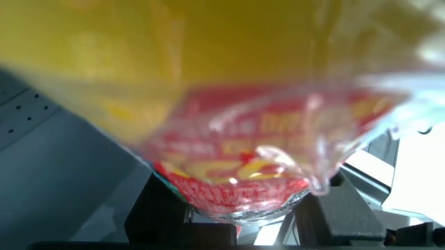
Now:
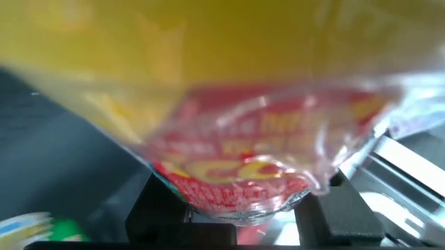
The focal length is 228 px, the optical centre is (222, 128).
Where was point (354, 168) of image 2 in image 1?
hidden
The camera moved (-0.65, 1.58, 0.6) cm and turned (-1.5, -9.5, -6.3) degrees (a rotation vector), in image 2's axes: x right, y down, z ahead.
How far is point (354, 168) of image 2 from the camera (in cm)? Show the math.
Match in image 1: hidden, so can't triangulate
Depth by eye ≈ 43.5 cm
